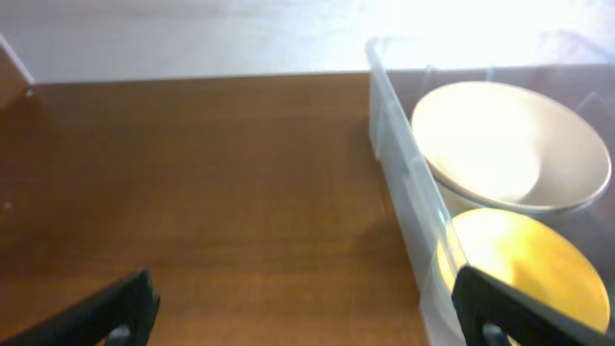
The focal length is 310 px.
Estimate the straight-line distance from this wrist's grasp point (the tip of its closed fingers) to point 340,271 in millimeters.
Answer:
246

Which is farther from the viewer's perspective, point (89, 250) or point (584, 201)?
point (89, 250)

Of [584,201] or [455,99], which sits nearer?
[584,201]

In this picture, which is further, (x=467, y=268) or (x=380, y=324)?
(x=380, y=324)

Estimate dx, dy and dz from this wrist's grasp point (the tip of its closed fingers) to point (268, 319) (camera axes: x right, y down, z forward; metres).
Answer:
(-0.037, 0.105, 0.201)

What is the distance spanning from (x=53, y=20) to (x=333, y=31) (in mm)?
499

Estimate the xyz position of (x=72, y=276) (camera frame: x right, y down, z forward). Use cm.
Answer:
(-25.3, 11.0, 33.1)

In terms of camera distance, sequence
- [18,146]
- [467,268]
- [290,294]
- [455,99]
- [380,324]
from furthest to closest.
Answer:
[18,146], [455,99], [290,294], [380,324], [467,268]

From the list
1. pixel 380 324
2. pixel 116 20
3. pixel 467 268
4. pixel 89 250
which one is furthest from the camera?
pixel 116 20

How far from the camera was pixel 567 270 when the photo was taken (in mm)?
255

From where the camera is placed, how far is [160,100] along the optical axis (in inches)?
22.37

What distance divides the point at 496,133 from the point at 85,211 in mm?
547

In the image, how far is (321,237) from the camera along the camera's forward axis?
0.36 meters

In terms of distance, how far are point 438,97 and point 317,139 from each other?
0.18 meters

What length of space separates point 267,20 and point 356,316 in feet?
1.64

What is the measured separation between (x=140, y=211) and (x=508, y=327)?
0.41m

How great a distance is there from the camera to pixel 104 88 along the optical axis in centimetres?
60.3

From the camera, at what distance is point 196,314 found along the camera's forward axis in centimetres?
30.0

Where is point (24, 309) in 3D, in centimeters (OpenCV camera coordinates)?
(-28.2, 13.5, 30.7)

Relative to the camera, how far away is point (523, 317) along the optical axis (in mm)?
67

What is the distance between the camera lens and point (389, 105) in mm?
311

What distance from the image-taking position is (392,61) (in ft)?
1.40

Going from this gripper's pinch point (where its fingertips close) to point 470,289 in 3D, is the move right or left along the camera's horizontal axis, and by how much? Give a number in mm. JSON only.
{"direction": "right", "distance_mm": 46}

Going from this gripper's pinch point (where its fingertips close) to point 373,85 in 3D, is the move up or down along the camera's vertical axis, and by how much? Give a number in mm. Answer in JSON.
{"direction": "up", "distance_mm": 148}

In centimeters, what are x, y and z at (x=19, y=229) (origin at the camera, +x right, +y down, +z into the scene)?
(-35.0, 6.7, 37.5)

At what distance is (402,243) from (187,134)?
0.36m

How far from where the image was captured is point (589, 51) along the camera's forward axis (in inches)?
14.98
